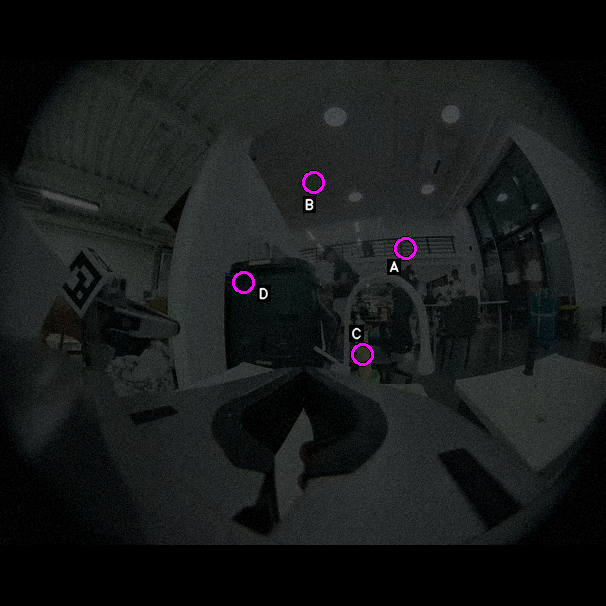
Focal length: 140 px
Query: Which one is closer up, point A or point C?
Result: point C
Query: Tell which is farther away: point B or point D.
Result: point B
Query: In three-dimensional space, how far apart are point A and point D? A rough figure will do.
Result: 6.2 m
